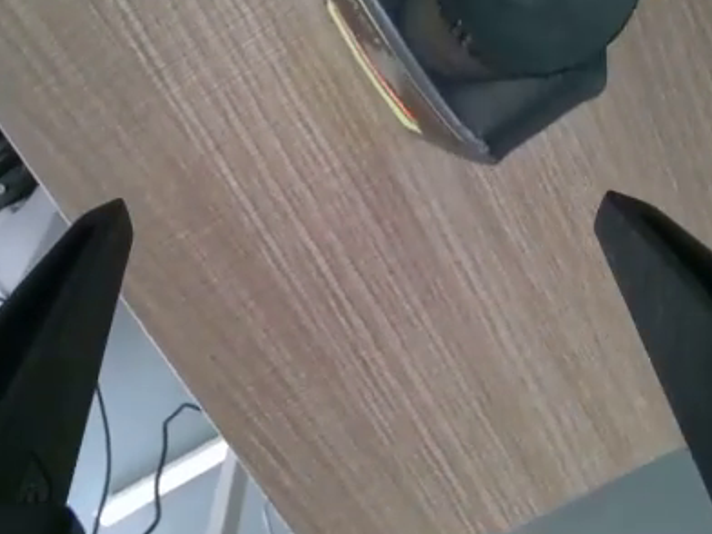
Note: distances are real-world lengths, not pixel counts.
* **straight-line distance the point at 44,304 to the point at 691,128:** 24.3 cm
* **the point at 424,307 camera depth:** 25.4 cm
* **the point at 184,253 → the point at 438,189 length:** 10.6 cm
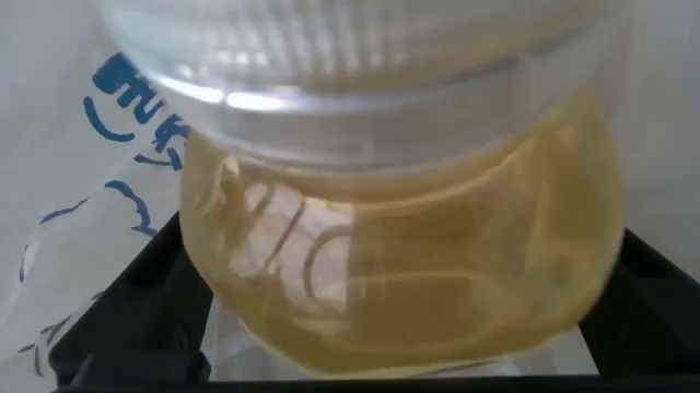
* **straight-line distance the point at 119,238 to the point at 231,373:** 7.8 cm
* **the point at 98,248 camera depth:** 14.7 cm
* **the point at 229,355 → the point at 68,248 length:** 8.2 cm
